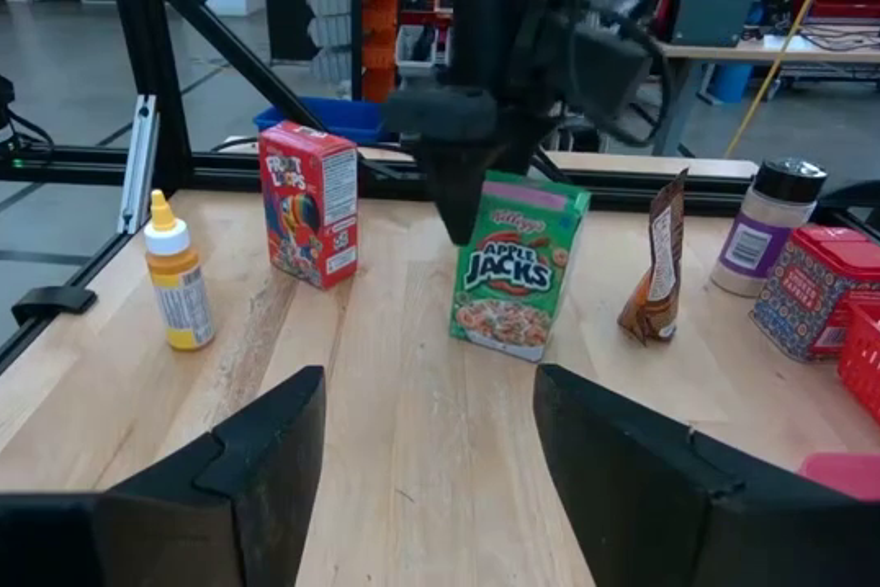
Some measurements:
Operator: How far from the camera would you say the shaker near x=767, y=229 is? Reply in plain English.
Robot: The shaker near x=767, y=229 appears at a camera distance of 42.3 cm.
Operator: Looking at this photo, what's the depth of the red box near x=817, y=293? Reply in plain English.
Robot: The camera is separated from the red box near x=817, y=293 by 37.1 cm.
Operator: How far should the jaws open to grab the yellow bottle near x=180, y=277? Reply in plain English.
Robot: For the yellow bottle near x=180, y=277, the width is 3.3 cm.
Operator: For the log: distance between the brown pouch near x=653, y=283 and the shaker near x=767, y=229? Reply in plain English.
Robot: From the brown pouch near x=653, y=283 to the shaker near x=767, y=229 it is 13.9 cm.
